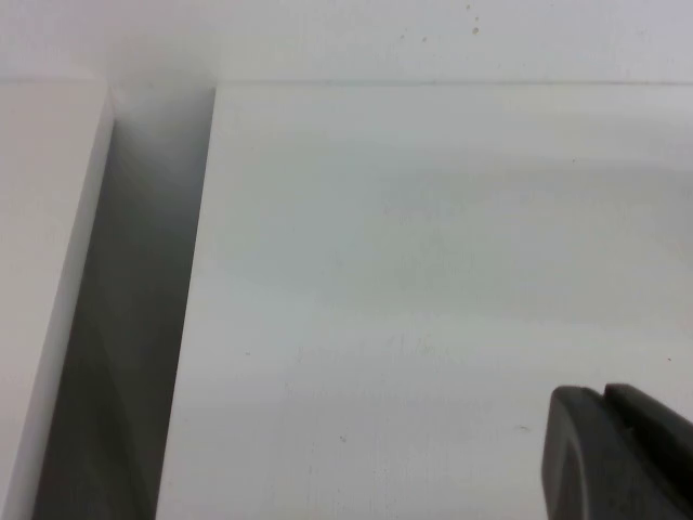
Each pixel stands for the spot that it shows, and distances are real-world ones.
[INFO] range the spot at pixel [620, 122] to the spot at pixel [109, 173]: 459mm
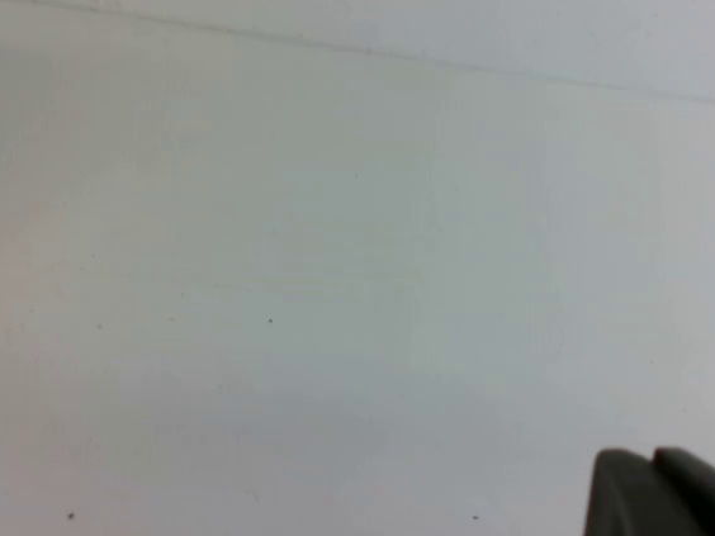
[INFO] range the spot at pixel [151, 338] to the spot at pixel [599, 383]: 193mm
